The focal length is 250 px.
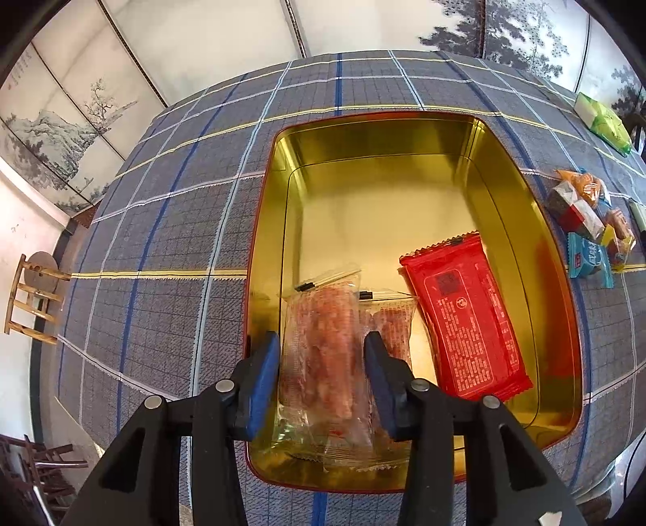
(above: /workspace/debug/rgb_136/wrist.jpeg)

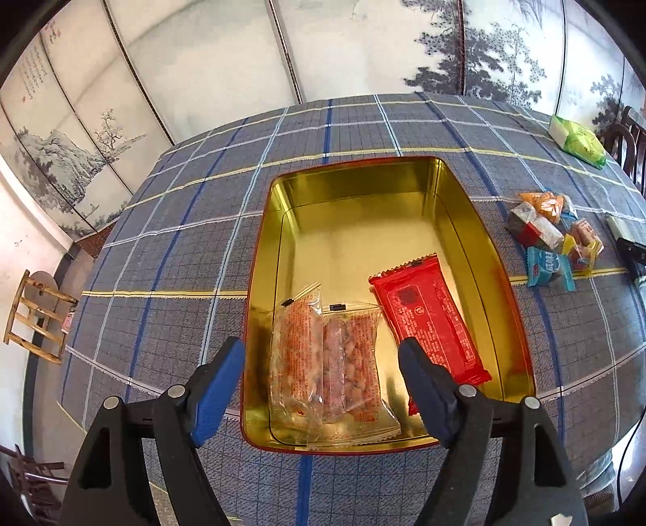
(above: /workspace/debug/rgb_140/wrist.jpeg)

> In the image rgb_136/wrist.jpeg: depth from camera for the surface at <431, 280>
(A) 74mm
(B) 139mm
(B) 139mm
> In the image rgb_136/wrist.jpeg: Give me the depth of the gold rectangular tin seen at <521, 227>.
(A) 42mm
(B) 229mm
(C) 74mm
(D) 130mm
(D) 130mm
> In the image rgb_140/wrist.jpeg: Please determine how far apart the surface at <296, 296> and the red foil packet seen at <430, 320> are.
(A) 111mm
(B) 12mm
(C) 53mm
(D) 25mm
(A) 111mm
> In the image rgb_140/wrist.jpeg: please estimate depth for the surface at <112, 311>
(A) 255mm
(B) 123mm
(A) 255mm
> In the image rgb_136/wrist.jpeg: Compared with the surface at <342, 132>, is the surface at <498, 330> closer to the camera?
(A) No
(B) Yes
(B) Yes
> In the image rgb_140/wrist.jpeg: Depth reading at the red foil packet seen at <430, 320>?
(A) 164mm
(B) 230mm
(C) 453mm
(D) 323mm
(A) 164mm
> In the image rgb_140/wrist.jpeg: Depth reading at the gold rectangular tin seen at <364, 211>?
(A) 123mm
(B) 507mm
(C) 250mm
(C) 250mm
